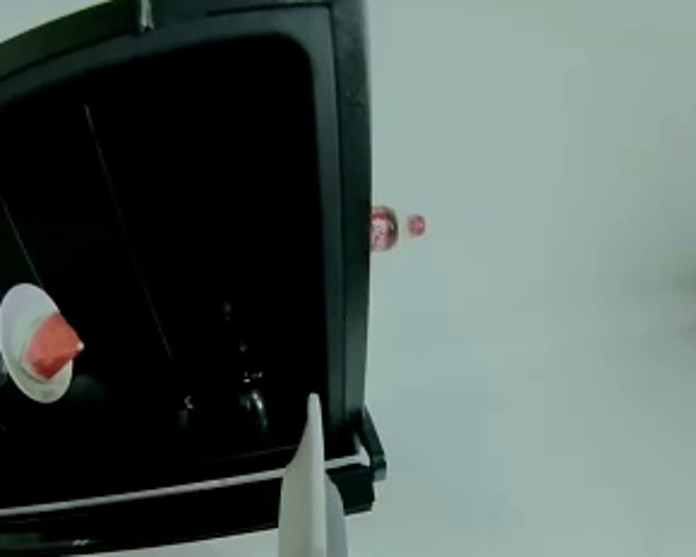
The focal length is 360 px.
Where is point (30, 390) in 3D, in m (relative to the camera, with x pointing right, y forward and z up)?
(-0.353, 0.299, -0.098)

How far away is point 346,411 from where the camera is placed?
1.017 feet

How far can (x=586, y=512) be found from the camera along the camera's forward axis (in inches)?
25.41

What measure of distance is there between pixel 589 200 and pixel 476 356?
0.467 meters

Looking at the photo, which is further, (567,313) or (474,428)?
(567,313)

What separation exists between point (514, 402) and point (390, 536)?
1.476 feet

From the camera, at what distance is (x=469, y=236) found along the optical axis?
0.804 m

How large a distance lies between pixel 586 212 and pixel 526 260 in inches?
7.65

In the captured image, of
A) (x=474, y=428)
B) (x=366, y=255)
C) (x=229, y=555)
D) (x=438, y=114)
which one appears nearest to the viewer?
(x=366, y=255)

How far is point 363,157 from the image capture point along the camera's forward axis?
0.222m

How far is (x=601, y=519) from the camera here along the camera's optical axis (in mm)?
636

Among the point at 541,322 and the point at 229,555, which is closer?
the point at 229,555

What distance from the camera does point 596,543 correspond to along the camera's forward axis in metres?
0.596

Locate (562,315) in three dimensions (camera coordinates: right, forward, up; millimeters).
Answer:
(634, 1042, -75)

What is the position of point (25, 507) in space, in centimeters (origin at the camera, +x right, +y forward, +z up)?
(-34.4, 23.7, -21.8)

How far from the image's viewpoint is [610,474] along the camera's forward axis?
0.718m

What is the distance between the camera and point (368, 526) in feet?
1.918

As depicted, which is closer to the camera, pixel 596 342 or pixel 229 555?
pixel 229 555

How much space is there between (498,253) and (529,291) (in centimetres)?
18.9

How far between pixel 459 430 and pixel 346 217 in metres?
0.685

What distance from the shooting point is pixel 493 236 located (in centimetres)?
82.3

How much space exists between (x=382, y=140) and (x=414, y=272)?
28.9 centimetres

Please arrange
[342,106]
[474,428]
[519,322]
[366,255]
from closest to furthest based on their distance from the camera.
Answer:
[342,106] → [366,255] → [474,428] → [519,322]
